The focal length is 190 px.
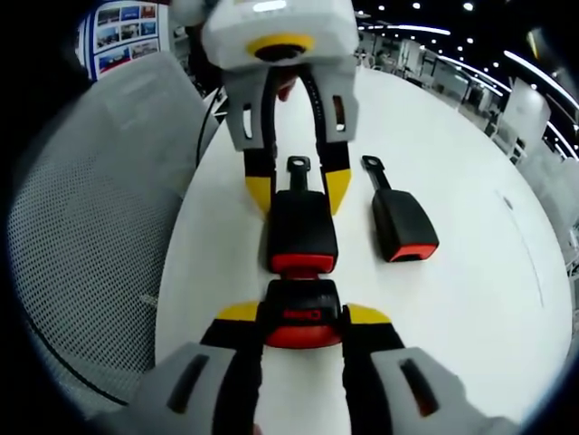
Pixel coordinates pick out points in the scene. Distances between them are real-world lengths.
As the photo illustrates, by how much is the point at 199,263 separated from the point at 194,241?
0.080ft

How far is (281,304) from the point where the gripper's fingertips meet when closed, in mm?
24

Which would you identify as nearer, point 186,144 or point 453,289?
point 453,289

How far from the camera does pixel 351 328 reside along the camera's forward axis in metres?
0.081

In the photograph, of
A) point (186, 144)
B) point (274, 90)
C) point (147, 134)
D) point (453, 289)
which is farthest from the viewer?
point (186, 144)

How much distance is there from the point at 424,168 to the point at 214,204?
30.6 centimetres

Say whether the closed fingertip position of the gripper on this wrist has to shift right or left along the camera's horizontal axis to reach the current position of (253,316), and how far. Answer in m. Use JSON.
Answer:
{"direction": "left", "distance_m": 0.026}

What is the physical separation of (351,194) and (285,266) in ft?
0.377

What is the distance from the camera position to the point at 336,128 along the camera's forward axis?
127 mm

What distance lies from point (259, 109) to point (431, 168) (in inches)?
11.25

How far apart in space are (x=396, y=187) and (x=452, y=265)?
118mm

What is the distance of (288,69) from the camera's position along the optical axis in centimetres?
11.0

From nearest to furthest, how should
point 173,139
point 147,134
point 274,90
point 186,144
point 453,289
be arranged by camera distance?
point 274,90, point 453,289, point 147,134, point 173,139, point 186,144

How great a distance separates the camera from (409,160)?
257mm

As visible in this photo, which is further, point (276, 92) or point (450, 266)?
point (450, 266)

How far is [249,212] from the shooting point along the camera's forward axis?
18.4cm

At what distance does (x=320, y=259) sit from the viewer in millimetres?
130

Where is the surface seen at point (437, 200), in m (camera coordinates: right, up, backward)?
(0.191, 0.029, -0.207)

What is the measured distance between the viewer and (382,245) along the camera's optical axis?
0.527 ft

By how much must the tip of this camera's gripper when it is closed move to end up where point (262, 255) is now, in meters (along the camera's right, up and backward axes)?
(-0.032, 0.034, -0.032)

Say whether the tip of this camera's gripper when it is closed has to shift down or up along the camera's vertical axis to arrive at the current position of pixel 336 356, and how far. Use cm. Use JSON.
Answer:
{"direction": "down", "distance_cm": 3.4}

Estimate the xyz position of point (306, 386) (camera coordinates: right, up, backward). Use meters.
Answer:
(0.007, -0.114, -0.097)

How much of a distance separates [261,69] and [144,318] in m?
0.220

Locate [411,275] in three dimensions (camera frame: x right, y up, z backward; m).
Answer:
(0.105, -0.048, -0.148)

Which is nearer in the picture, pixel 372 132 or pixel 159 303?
pixel 159 303

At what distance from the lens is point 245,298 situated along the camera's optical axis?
13.5cm

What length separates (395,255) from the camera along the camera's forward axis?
0.463 feet
